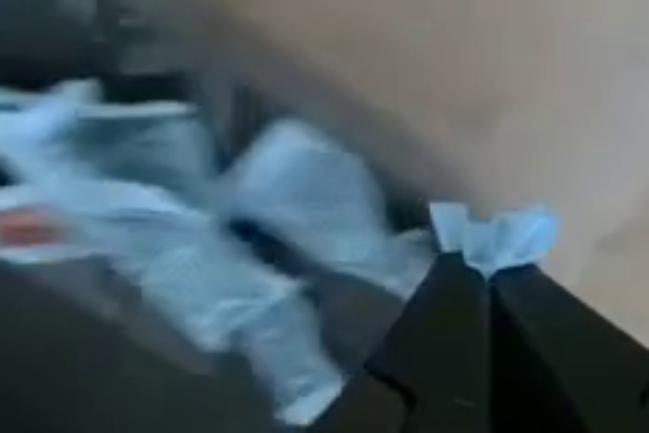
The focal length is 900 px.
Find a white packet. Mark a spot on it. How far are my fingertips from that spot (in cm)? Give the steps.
Where the fingertips would meet: pixel (476, 285), depth ≈ 11.0 cm
White packet: pixel (303, 187), depth ≈ 20.6 cm
Ahead = object depth - fingertip depth = 20.6 - 11.0 = 9.6 cm
Right of the fingertips ≈ -3.1 cm
Down from the fingertips ≈ -0.6 cm
Total distance = √(ahead² + right² + down²) = √(9.6² + (-3.1)² + (-0.6)²) = 10.1 cm
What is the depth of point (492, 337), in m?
0.085
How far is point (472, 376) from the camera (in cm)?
7.4
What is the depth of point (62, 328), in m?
0.225
